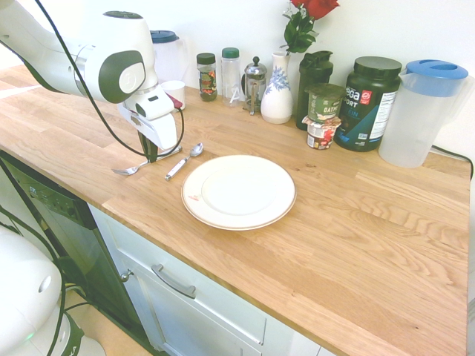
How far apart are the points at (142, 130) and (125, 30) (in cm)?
22.5
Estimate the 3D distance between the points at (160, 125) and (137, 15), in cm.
20.0
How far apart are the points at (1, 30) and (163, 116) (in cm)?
27.8
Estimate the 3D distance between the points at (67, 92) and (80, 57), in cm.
7.8
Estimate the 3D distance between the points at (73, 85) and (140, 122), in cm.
17.8
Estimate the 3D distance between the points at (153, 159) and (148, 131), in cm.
11.0
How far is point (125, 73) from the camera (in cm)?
49.1
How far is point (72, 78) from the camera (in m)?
0.483
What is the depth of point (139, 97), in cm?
59.0
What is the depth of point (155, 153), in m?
0.736
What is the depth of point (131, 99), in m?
0.588
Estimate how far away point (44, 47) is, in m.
0.477
